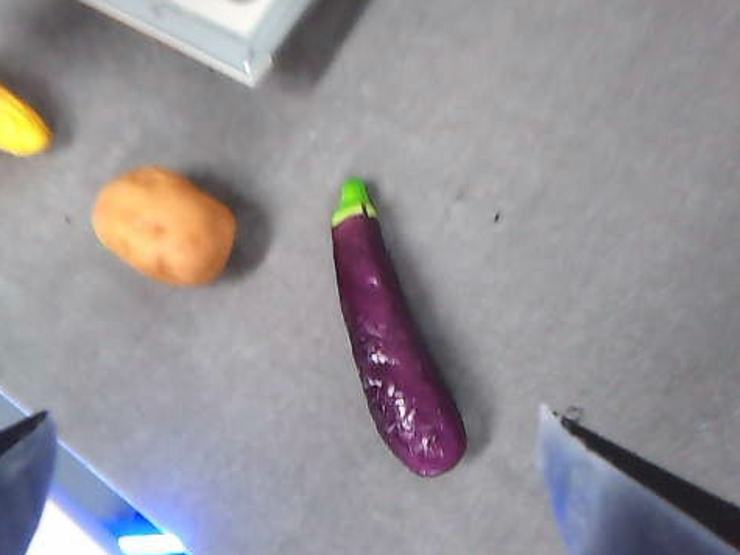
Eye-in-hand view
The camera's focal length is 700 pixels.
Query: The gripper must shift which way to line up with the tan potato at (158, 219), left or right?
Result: left
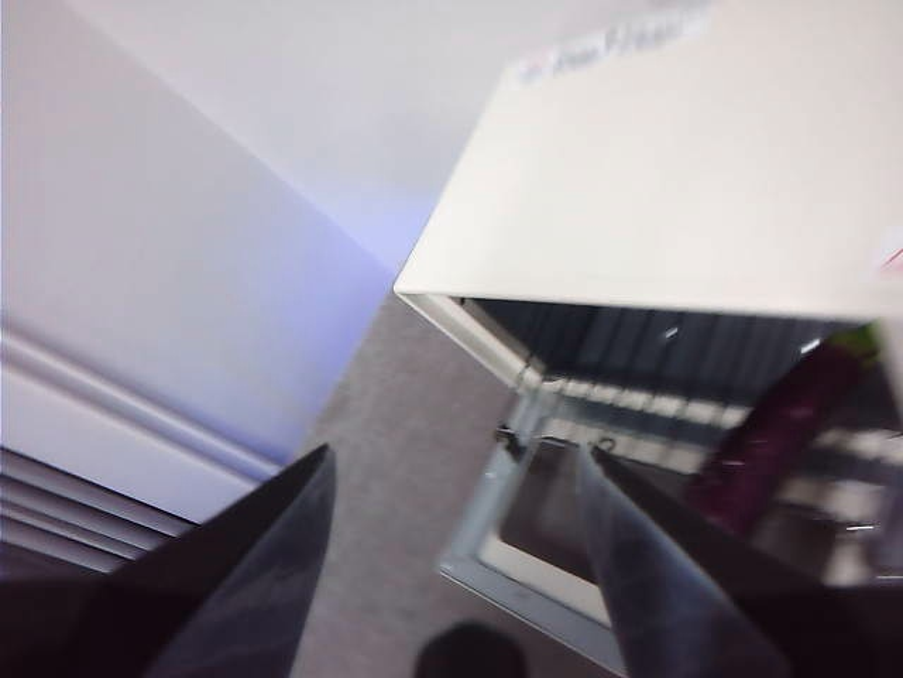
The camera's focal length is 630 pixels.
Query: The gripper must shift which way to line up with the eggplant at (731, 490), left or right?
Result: right
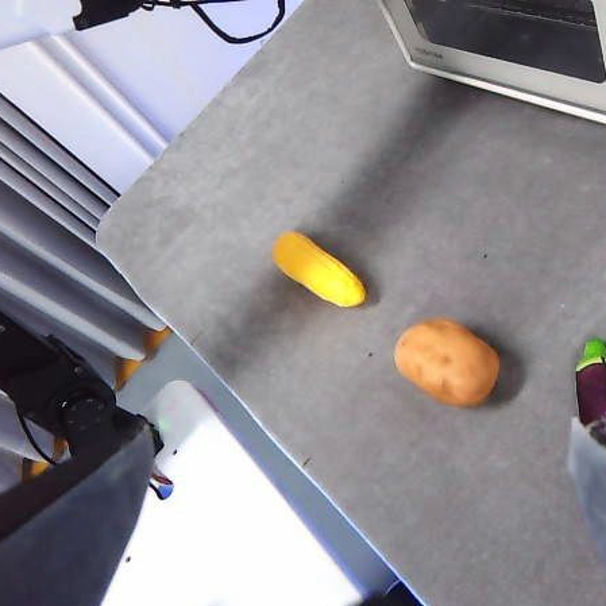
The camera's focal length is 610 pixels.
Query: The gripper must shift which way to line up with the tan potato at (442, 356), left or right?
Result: right
